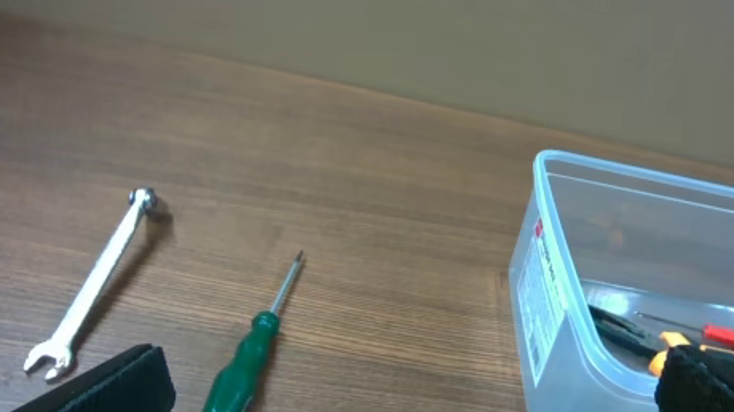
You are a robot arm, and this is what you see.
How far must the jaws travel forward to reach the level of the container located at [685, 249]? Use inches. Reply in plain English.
I'd say 9.7 inches.

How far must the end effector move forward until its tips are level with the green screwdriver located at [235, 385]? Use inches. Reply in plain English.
About 4.4 inches, forward only.

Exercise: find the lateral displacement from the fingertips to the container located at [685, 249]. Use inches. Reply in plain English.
About 7.6 inches to the right.

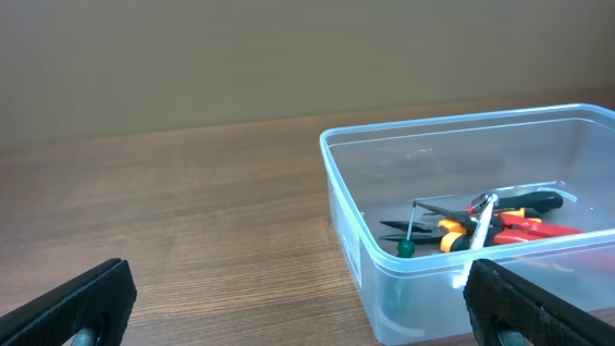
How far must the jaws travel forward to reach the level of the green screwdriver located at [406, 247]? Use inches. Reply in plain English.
I'd say 6.8 inches.

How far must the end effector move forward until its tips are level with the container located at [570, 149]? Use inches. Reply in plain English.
About 11.3 inches, forward only.

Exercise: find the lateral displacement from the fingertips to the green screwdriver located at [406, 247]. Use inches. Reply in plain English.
About 3.6 inches to the right.

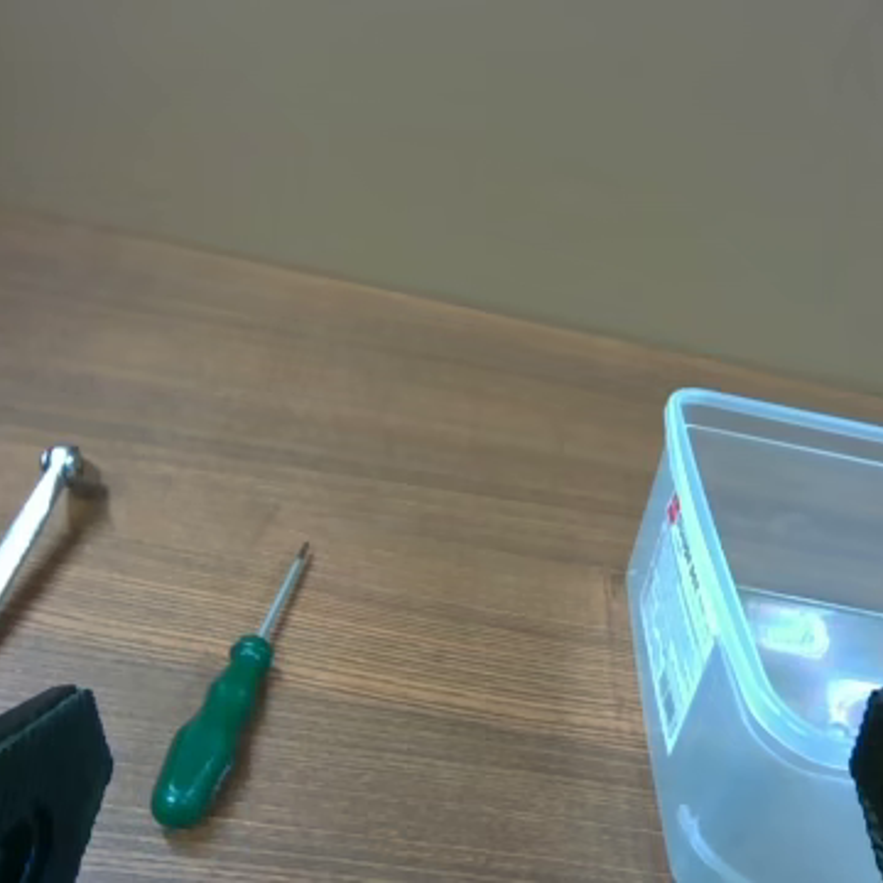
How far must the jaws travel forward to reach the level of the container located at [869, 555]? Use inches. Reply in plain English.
I'd say 9.7 inches.

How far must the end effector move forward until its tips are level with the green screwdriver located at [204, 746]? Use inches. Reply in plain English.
About 4.4 inches, forward only.

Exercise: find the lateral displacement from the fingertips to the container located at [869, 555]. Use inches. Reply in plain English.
About 7.2 inches to the right.

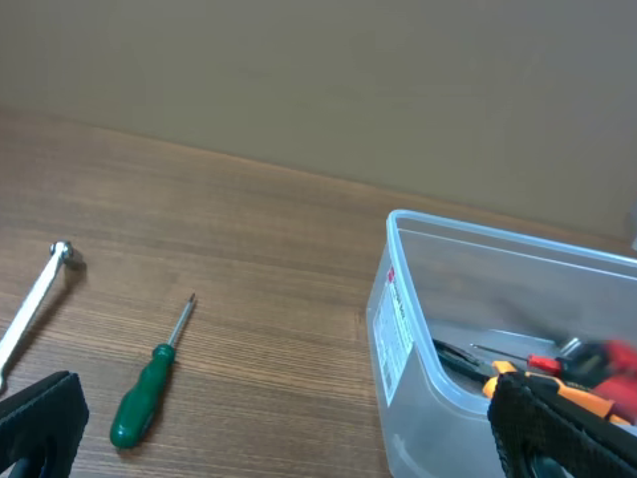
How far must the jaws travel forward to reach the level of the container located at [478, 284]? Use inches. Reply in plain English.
I'd say 9.6 inches.

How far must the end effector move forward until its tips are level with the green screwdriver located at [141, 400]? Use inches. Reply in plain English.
About 4.5 inches, forward only.

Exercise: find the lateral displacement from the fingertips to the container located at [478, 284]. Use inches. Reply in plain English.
About 6.3 inches to the right.

